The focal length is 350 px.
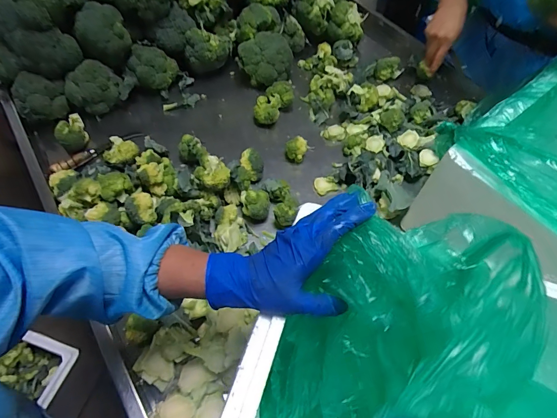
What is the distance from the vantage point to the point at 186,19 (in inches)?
34.87

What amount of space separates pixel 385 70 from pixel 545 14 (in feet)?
1.258

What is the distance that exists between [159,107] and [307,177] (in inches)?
16.71

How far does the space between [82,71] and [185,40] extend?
0.843 ft

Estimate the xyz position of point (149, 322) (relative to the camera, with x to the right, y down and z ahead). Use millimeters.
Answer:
(-207, 182, 565)

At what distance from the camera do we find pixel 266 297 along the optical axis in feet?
1.168

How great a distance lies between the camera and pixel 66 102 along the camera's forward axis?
83.1cm

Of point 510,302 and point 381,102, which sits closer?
point 510,302

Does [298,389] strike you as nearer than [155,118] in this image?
Yes

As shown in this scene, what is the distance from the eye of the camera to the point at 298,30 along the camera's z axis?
1023 mm

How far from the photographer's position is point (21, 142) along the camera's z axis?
29.68 inches

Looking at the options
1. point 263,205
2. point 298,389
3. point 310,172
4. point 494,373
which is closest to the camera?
point 494,373

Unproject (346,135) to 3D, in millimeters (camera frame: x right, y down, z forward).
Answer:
(170, -185, 883)

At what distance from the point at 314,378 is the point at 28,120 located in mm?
835

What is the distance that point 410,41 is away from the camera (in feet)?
3.803

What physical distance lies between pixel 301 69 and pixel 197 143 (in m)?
0.454

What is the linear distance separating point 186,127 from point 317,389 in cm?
69.7

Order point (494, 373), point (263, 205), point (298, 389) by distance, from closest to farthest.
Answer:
point (494, 373) < point (298, 389) < point (263, 205)

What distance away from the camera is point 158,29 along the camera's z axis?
0.865 meters

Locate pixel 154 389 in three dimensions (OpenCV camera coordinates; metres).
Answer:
(-0.190, 0.277, 0.539)

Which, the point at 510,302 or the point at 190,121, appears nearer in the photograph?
the point at 510,302

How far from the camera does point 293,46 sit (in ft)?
3.338

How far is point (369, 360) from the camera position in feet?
1.101
